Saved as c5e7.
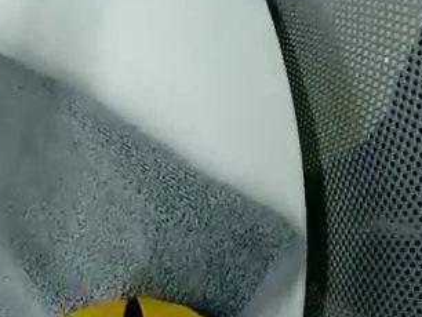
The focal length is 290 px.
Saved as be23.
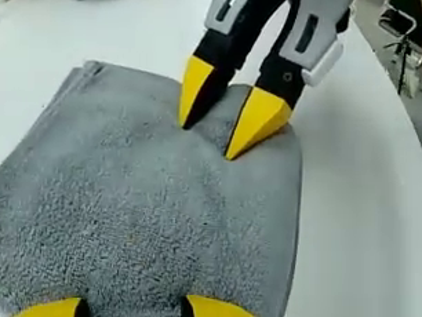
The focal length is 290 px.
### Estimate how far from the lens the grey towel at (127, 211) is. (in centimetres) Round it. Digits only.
14

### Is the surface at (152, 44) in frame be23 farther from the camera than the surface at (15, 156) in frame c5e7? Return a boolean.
True

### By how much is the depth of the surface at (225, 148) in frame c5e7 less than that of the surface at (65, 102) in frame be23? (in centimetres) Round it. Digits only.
5

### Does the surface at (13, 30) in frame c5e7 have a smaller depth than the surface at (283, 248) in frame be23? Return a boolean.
False

